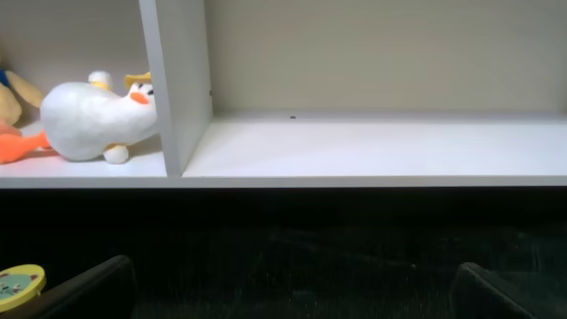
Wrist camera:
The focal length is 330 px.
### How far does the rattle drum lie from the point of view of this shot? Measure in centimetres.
29.9 cm.

